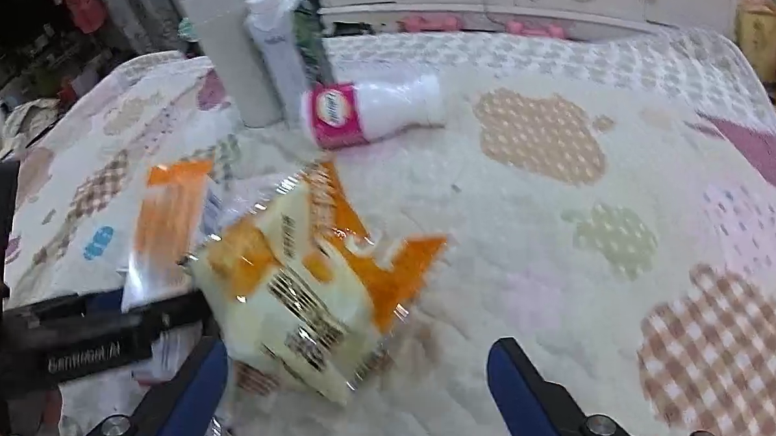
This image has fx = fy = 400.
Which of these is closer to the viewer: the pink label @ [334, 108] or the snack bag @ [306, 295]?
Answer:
snack bag
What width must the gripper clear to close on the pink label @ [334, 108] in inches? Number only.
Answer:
1.4
